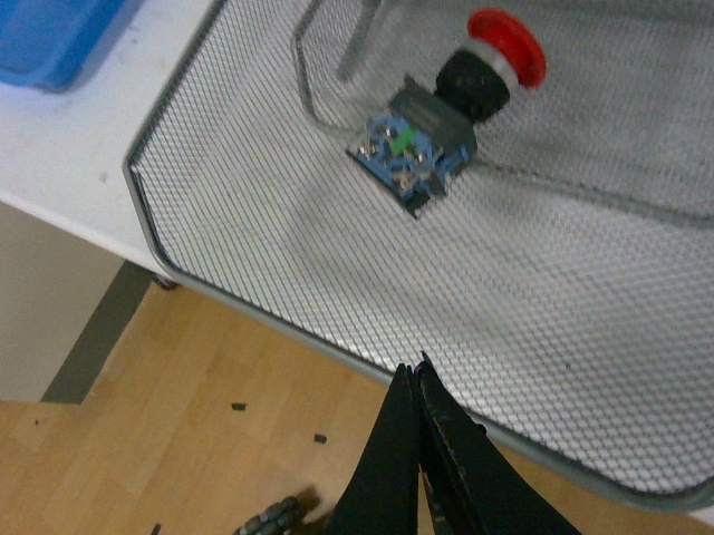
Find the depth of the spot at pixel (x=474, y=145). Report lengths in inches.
~7.2 inches

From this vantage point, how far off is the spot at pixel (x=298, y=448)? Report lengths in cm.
~96.6 centimeters

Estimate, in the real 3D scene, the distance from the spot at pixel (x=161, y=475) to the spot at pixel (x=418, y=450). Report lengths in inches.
~45.6 inches

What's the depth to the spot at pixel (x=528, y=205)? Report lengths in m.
~0.259 meters

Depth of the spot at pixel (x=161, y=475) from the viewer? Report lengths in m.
~1.037 meters

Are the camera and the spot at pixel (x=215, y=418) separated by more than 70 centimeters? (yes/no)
yes

